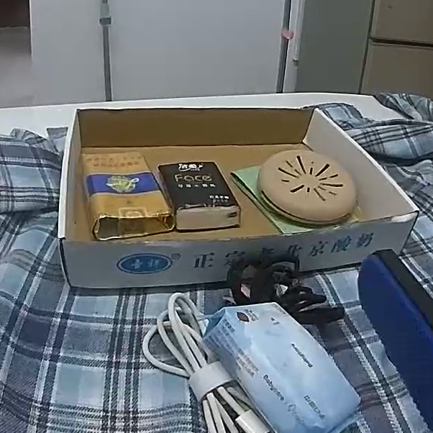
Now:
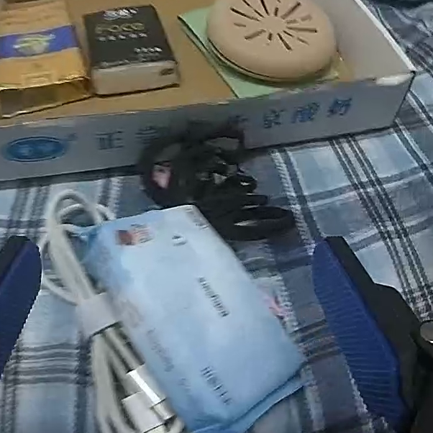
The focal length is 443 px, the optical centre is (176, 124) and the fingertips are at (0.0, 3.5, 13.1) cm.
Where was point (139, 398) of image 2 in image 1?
out of view
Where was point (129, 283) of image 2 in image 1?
[248, 346]
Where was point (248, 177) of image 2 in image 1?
[306, 287]
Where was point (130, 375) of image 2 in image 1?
[238, 419]
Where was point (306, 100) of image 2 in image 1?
[342, 234]
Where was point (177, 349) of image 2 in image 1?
[284, 387]
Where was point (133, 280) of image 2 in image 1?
[251, 344]
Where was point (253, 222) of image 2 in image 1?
[312, 318]
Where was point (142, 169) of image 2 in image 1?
[229, 283]
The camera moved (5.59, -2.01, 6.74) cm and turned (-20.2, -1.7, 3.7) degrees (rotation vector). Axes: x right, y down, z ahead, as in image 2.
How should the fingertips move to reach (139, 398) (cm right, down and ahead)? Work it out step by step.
In image 1: out of view, so can't triangulate
Depth ≈ 13.0 cm
Right of the camera ≈ -1.3 cm
Down from the camera ≈ 9.4 cm
From the fingertips = (right, down, depth) - fingertips = (-1.3, 9.4, 13.0) - (0.0, 3.5, 13.1) = (-1.3, 5.9, -0.1) cm
Between the fingers? no
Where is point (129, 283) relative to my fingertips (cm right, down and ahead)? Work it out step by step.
In image 1: (248, 346)
Lens distortion: too large to triangulate
Depth ≈ 12.9 cm
Right of the camera ≈ -1.4 cm
Down from the camera ≈ 4.9 cm
From the fingertips = (right, down, depth) - fingertips = (-1.4, 4.9, 12.9) - (0.0, 3.5, 13.1) = (-1.4, 1.4, -0.2) cm
Between the fingers? maybe
